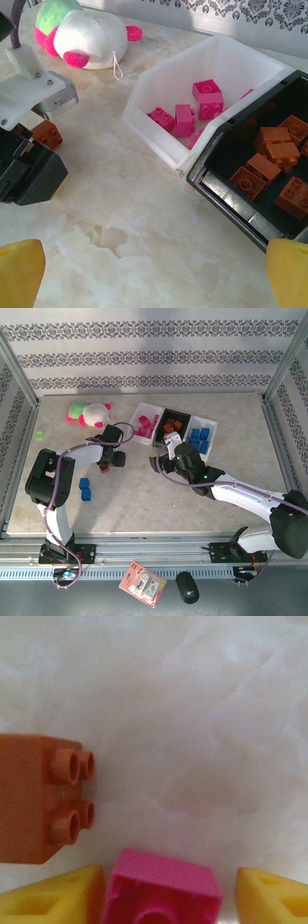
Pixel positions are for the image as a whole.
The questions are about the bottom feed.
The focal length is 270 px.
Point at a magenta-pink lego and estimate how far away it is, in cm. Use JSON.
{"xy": [161, 903], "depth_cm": 7.6}
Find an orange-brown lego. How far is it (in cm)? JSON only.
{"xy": [15, 797], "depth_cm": 6.3}
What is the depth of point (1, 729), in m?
0.093
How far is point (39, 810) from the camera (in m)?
0.064
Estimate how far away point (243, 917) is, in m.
0.086
